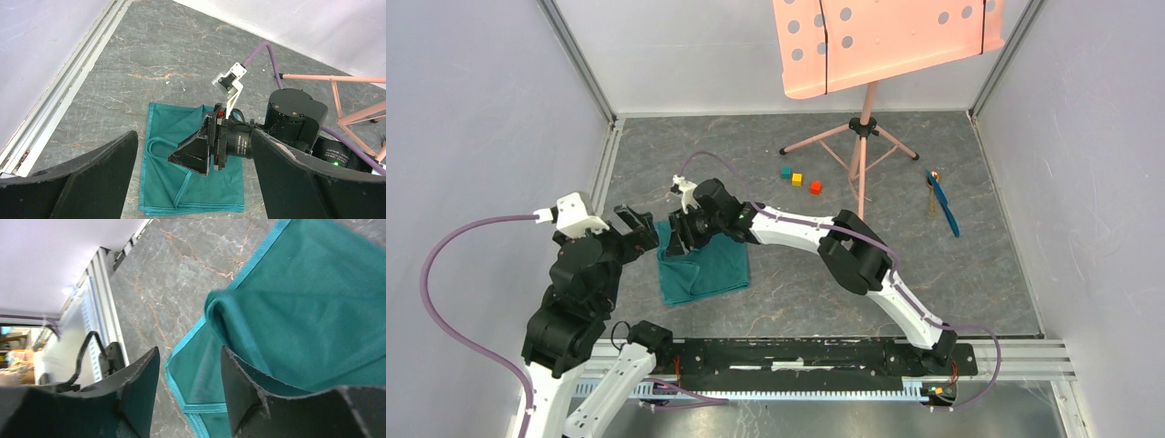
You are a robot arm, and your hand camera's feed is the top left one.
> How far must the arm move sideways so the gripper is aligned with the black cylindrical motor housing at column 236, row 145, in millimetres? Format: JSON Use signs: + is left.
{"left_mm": -66}
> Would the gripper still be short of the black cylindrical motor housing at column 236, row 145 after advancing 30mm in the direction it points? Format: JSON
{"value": true}
